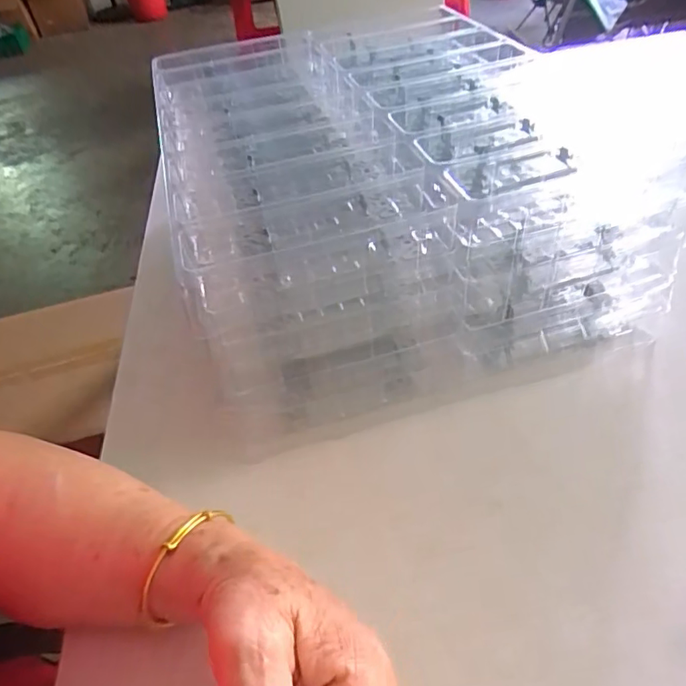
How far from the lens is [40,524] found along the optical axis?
29.1 cm

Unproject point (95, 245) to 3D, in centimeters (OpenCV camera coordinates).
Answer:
(-90.0, -35.5, 197.7)

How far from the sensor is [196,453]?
1.301 ft

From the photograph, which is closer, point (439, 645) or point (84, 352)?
point (439, 645)

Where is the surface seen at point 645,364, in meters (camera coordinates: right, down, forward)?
(0.237, 0.017, 0.398)

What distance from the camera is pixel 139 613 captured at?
27.9 centimetres

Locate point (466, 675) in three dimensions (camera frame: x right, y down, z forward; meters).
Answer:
(0.066, 0.176, 0.268)

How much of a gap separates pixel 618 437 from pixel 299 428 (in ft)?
0.743

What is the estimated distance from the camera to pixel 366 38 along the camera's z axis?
0.543 meters

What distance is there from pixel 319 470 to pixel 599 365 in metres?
0.232

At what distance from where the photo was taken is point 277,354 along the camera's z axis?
35.6 cm

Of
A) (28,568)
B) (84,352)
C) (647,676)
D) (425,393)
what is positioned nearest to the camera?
(647,676)

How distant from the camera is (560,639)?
27.2 cm

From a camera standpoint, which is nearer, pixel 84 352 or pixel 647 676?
pixel 647 676

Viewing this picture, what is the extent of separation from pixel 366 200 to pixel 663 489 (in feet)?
0.901

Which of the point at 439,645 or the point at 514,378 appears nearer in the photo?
the point at 439,645

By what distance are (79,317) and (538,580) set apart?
3.004ft

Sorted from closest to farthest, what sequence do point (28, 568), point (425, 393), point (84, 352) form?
1. point (28, 568)
2. point (425, 393)
3. point (84, 352)

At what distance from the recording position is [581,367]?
0.400m

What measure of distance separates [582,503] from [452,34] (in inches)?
18.27

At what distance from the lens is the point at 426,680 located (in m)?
0.269

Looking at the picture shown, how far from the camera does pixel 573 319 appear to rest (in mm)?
382

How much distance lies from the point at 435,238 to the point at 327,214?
82mm
